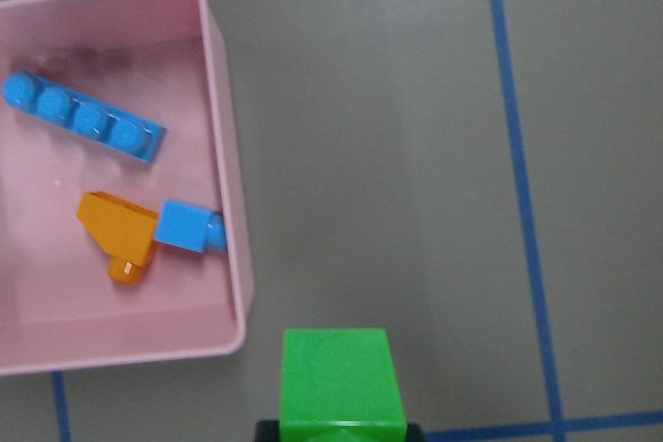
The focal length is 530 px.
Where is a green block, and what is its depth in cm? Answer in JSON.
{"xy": [341, 395], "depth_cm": 14.3}
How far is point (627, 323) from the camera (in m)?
0.406
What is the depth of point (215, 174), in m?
0.438
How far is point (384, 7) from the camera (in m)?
0.433
